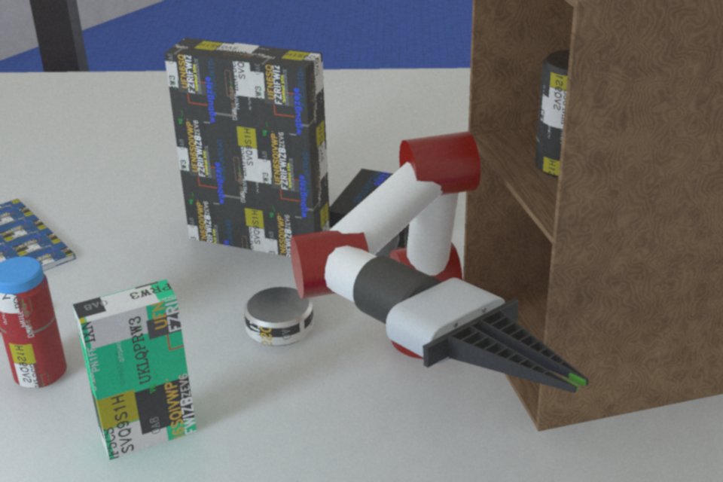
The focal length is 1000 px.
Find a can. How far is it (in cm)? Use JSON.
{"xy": [278, 316], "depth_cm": 121.5}
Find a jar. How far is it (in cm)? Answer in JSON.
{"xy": [29, 324], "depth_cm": 111.4}
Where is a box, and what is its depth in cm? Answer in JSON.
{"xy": [136, 367], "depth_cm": 102.1}
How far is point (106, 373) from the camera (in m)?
1.007
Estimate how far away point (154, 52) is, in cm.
466.7
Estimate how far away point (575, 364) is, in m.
1.047
